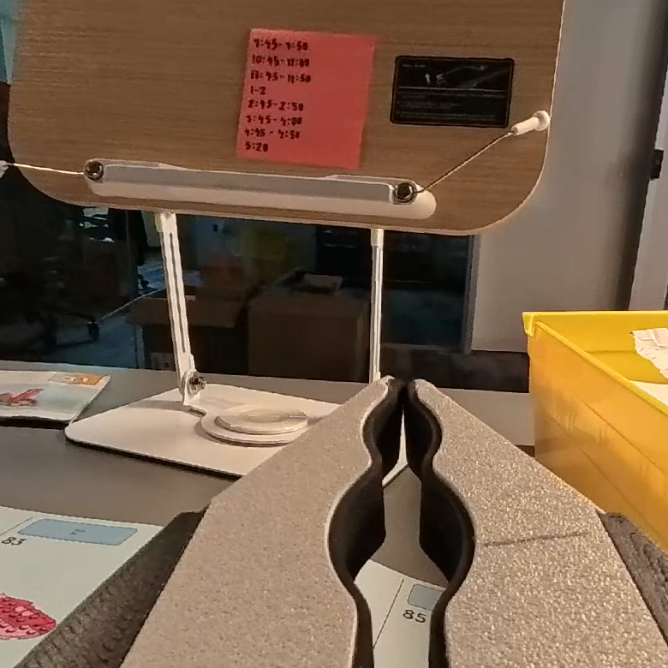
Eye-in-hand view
> Give me the depth of point [247, 655]. (in cm) Number only.
7.2
> What's the distance from my viewpoint to point [360, 307] (cm)? Number only.
310.0
> Check whether point [354, 491] lies at a greater depth than point [560, 92]. (Y/N)
N
> Compared with point [645, 340], is point [195, 124] farther from the camera? (Y/N)
Y
